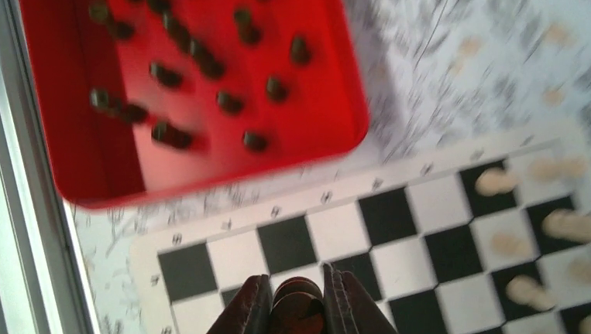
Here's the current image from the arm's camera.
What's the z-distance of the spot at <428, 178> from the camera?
0.237 m

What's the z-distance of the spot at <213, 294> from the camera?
0.235 m

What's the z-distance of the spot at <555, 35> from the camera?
0.243 m

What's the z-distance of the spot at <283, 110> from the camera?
0.242 m

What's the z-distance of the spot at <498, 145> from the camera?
0.237 m

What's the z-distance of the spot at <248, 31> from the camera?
0.227 m

